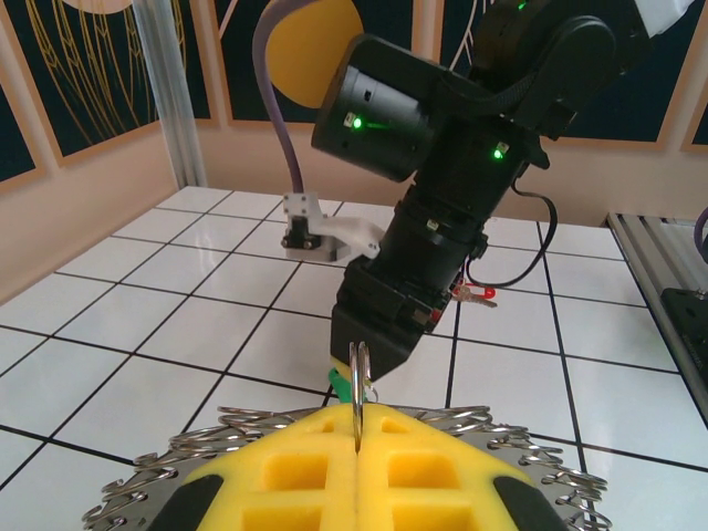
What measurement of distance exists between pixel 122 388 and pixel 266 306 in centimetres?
16.0

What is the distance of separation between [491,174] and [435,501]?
0.213 metres

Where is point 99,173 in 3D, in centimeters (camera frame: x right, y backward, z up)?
(-37.6, -64.6, 14.1)

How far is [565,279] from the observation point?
51.7 centimetres

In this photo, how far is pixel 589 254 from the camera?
1.849 feet

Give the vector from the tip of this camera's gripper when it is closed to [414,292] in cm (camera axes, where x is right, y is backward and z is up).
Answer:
(3.7, -17.4, 1.9)

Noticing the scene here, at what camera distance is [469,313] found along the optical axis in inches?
18.33

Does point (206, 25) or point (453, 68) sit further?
point (206, 25)

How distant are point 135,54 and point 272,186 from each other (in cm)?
29.6

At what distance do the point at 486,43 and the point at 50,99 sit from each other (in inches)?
22.35

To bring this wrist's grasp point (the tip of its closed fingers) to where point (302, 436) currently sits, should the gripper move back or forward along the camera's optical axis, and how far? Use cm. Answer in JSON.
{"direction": "back", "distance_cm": 1.7}

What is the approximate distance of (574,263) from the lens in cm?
54.6

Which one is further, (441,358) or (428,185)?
(441,358)

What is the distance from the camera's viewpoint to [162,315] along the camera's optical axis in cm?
47.1

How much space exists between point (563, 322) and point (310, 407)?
0.900 ft

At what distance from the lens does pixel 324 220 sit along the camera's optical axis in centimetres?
30.8

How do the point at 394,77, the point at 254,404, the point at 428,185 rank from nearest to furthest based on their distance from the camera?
the point at 394,77 → the point at 428,185 → the point at 254,404

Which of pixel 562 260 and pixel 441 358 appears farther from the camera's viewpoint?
pixel 562 260

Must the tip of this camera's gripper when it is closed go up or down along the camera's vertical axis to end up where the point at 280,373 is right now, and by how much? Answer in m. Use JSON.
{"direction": "down", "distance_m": 0.061}

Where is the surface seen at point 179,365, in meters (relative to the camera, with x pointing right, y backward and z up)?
(-0.161, -0.408, -0.091)

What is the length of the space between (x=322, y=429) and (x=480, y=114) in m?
0.195

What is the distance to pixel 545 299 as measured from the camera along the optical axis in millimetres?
484

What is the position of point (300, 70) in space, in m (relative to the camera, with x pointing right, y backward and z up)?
(-0.082, -0.689, 0.313)

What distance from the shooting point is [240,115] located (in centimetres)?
75.5

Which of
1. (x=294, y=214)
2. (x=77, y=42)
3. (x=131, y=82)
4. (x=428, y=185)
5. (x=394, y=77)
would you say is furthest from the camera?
(x=131, y=82)

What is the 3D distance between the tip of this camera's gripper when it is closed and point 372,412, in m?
0.010

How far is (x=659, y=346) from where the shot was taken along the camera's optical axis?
0.416 m
